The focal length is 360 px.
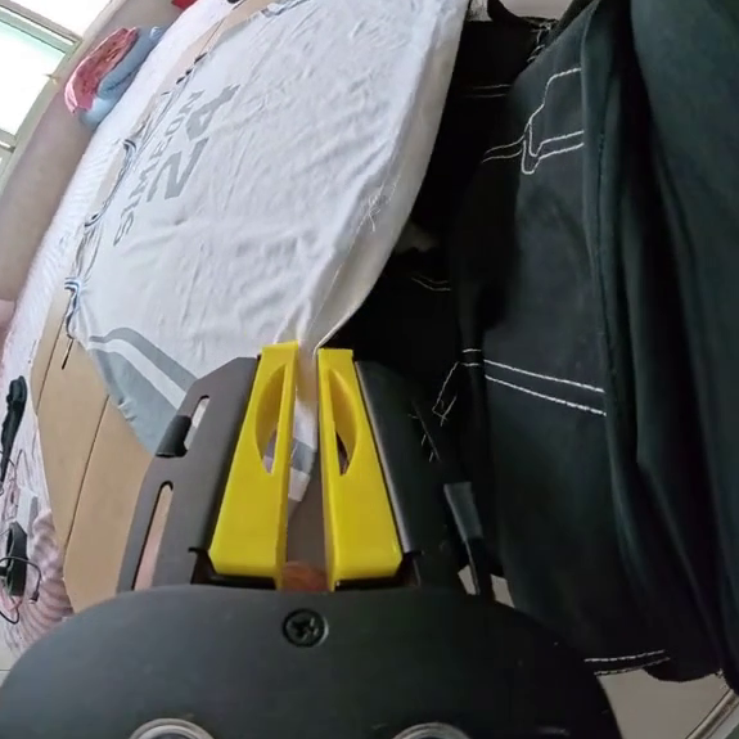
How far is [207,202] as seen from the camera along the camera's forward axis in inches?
15.16

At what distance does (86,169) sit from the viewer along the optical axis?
1461 mm

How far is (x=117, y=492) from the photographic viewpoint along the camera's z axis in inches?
14.17

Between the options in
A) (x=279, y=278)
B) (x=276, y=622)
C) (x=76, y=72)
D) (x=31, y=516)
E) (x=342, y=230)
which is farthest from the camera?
(x=76, y=72)

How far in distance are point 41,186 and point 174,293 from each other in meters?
2.977

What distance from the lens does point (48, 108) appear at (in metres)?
1.565

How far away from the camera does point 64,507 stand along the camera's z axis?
46.2 cm

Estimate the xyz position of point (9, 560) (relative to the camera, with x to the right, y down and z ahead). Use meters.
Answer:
(-0.899, 0.540, 0.548)

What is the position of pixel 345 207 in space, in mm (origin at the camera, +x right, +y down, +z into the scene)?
(-15, -123, 259)

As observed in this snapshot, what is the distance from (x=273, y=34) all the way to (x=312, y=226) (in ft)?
1.609

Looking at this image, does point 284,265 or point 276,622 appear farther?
point 284,265

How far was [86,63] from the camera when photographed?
137.3 centimetres

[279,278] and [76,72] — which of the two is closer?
[279,278]

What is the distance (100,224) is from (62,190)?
7.474 ft

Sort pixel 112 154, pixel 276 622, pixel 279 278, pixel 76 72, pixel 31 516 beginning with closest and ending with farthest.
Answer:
pixel 276 622 < pixel 279 278 < pixel 31 516 < pixel 112 154 < pixel 76 72

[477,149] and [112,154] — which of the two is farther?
[112,154]

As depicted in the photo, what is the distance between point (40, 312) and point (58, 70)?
256.7 cm

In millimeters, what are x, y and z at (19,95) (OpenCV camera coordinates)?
(-2804, -2332, 1474)

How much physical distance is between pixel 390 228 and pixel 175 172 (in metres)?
0.459

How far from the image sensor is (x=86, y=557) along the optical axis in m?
0.379

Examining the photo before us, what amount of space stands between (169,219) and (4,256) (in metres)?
2.874

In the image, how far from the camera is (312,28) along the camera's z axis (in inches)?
14.46

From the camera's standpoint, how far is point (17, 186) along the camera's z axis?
163.8 cm
